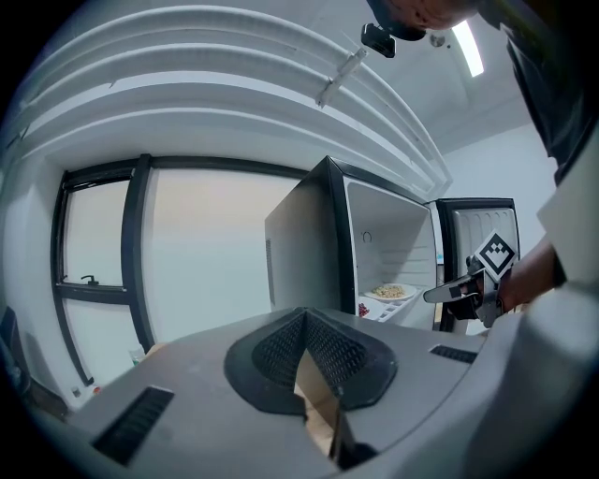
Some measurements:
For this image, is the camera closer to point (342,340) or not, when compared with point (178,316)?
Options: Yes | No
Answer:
Yes
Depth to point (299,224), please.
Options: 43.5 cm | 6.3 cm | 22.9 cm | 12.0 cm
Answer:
22.9 cm
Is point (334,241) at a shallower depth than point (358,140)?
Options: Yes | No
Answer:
Yes
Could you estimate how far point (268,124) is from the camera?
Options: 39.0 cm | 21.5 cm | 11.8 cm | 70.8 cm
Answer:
70.8 cm
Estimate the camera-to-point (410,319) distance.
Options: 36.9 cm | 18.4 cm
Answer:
36.9 cm
